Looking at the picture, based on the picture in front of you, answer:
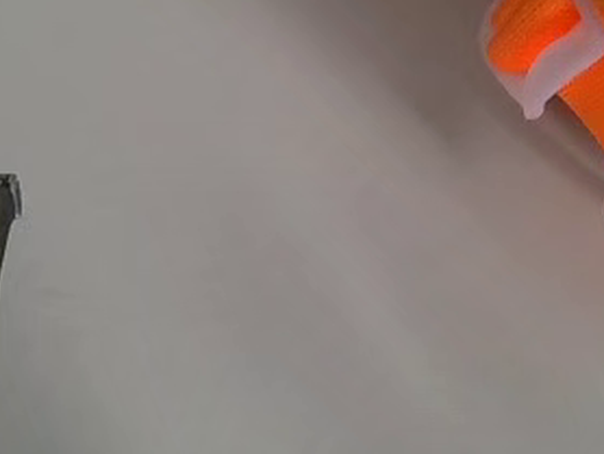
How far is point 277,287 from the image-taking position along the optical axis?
0.169 m

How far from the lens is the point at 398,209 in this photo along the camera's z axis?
176mm

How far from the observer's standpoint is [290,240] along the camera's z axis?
0.574 ft

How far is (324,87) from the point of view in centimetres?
19.3

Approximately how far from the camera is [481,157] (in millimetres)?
180

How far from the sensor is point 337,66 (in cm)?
19.5

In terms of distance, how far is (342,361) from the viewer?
16.0 centimetres

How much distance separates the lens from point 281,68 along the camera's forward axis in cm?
19.6
